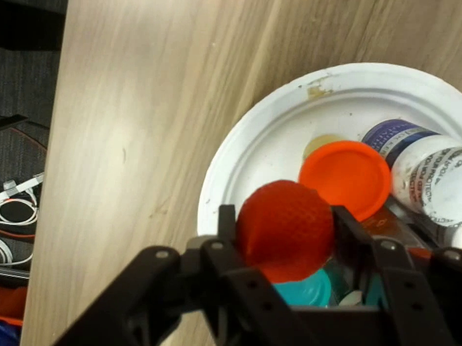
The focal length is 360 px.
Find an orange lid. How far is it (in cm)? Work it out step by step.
Location: (345, 179)
Endpoints: (311, 152), (387, 197)
Span in the image = √((387 − 311)² + (197 − 152)²) = 88 px
Actual span ≈ 5.1 cm
Depth = focal length × actual span ÷ span in the image = 360 × 5.1 ÷ 88 = 20.9 cm
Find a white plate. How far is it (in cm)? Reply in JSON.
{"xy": [260, 151], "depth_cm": 25.5}
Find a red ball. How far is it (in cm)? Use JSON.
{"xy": [282, 240], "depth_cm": 14.5}
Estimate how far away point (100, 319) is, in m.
0.089
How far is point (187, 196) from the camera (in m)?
0.272
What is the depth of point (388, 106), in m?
0.244
